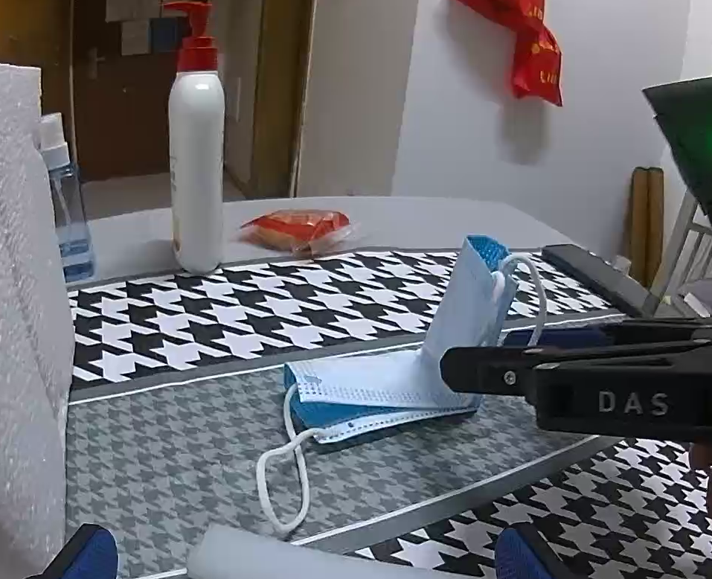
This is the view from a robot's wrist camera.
<question>Is point 319,243 or point 408,222 the nearer one?</question>
<answer>point 319,243</answer>
<question>Tell me how far into the scene point 192,527 sits, measured from the camera.</question>
<answer>14.4cm</answer>
<question>Distance of point 600,517 relative to point 192,527?</question>
<answer>18.3cm</answer>
<question>From this vantage point, how far off is point 140,254?</question>
<answer>34.5cm</answer>
<question>Compute the norm of the vector from point 408,222 to point 319,243.</question>
<answer>14.9cm</answer>
<question>Relative to the camera, is point 250,115 farther off than point 600,517?</question>
<answer>yes</answer>
